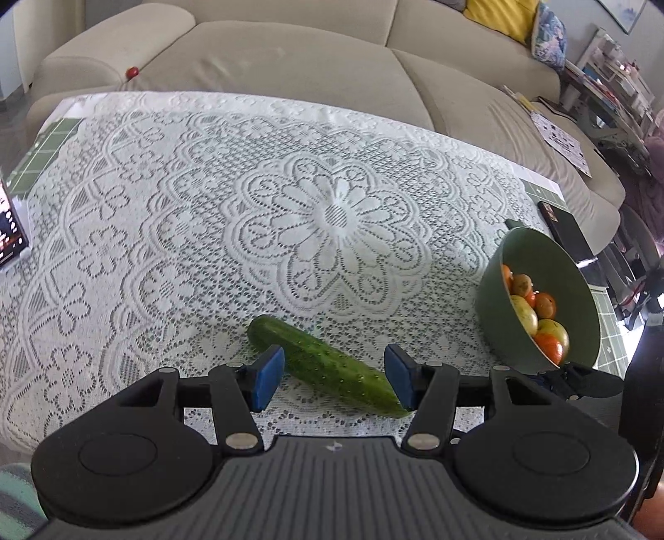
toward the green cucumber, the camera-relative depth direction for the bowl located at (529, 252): closer
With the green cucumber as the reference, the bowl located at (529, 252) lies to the right in the picture.
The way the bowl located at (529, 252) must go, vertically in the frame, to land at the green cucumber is down.
